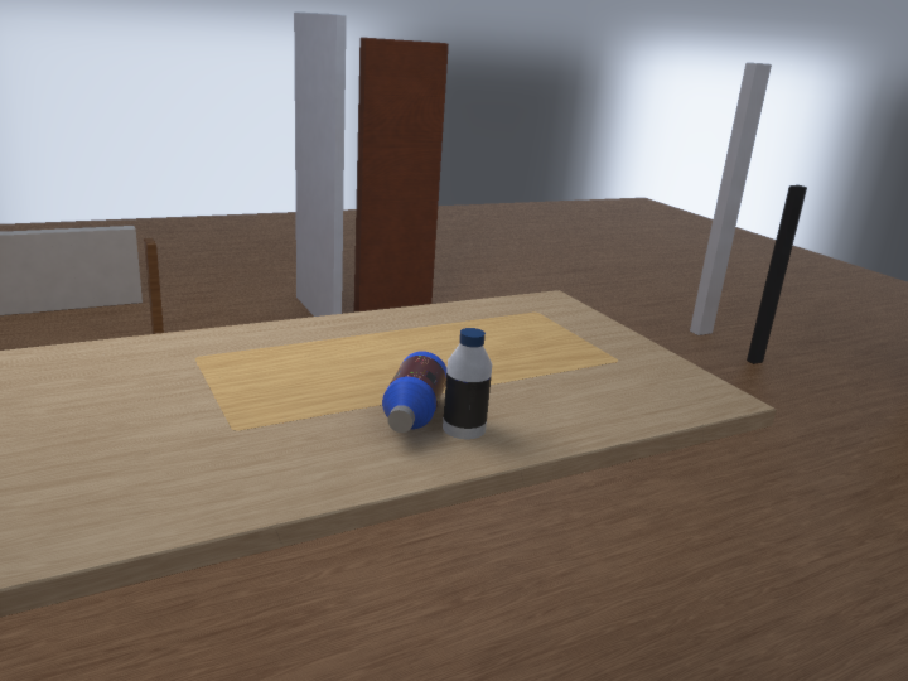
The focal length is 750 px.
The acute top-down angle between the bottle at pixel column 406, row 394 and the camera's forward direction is 8°.
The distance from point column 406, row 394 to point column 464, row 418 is 8 cm.
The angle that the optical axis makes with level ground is 22°.
